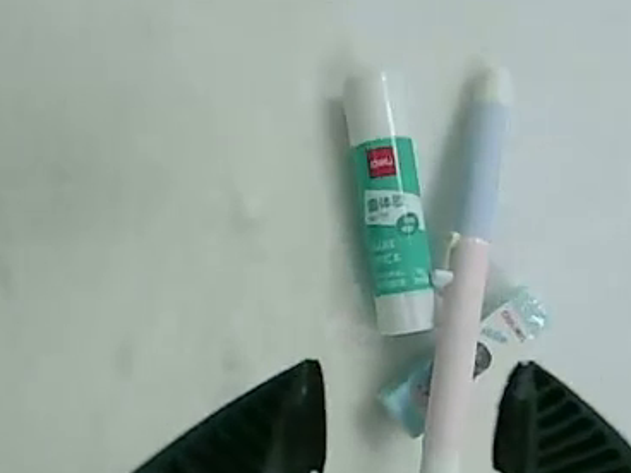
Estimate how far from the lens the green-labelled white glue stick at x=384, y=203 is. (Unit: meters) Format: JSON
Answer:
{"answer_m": 0.243}
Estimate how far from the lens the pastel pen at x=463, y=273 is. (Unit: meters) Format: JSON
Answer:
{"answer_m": 0.252}
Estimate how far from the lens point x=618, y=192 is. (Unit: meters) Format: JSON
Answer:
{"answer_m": 0.268}
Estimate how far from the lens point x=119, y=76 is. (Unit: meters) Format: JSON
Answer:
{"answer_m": 0.250}
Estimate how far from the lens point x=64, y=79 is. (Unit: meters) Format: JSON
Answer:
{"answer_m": 0.248}
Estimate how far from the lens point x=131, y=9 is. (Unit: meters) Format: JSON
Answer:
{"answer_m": 0.253}
